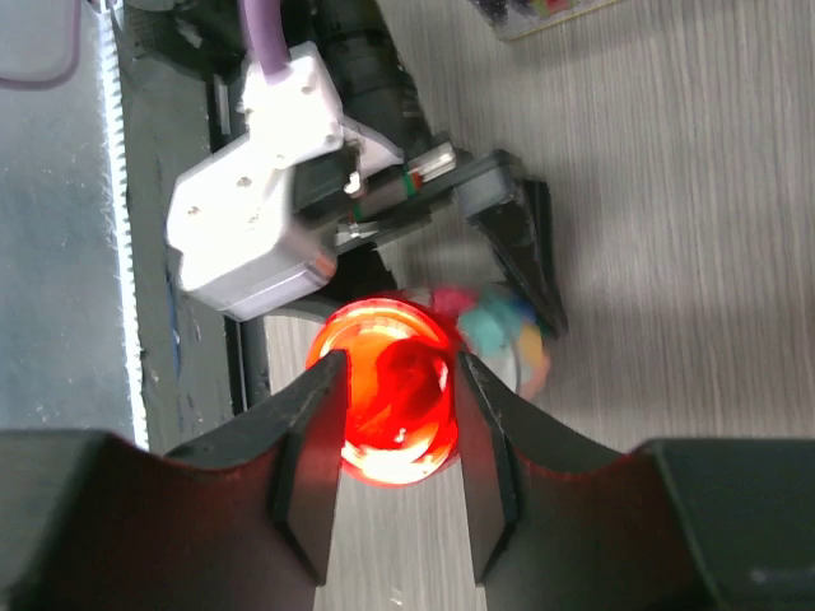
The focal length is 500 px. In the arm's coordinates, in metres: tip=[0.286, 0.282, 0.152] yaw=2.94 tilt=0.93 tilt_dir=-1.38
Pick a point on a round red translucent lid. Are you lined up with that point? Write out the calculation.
Round red translucent lid: pixel (400, 423)
Where the gripper would land if it went straight down: (412, 361)
Gap right in the image ≈ -0.002 m
Gap up in the image ≈ -0.019 m
Image right, in the arm's axes = (cos(yaw), sin(yaw)) = (cos(2.94), sin(2.94)) = (-0.980, 0.200)
Image up, in the arm's axes = (-sin(yaw), cos(yaw)) = (-0.200, -0.980)
Move = gap right × image right + gap up × image up = -0.002 × (-0.980, 0.200) + (-0.019) × (-0.200, -0.980) = (0.006, 0.018) m
Goal = tip + move = (0.286, 0.282) + (0.006, 0.018) = (0.292, 0.300) m
Distance to move = √(0.006² + 0.018²) = 0.019 m
Lined up (within 0.02 m)? 0.019 < 0.02, so yes
